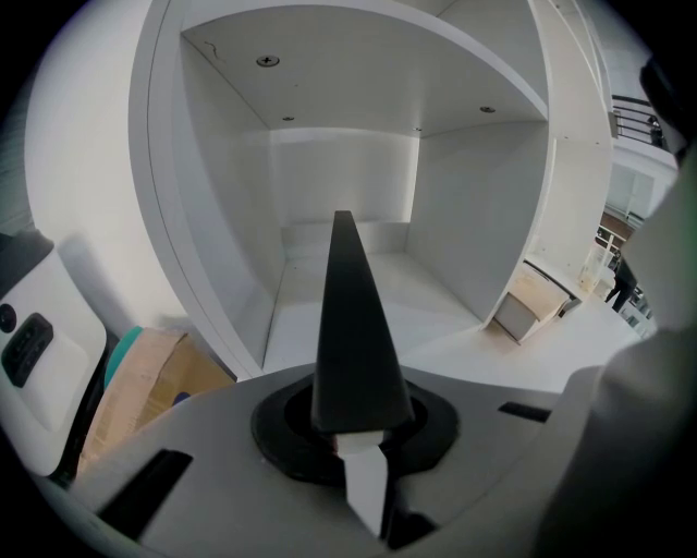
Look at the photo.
(1) nearer the camera? the point at (237, 374) or the white shelf located at (350, 143)
Solution: The point at (237, 374)
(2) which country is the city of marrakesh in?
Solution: morocco
(3) What's the camera depth reading for the point at (393, 225)?
Solution: About 32.2 cm
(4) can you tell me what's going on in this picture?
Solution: a fisheye view from a gripper with a dark tapered finger, facing an empty white cubby with some cardboard off to the left.
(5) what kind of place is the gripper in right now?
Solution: indoors, by white shelving
(6) What's the camera depth reading for the point at (357, 132)?
Solution: About 23.6 cm
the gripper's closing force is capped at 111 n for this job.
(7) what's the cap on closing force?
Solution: 111 n
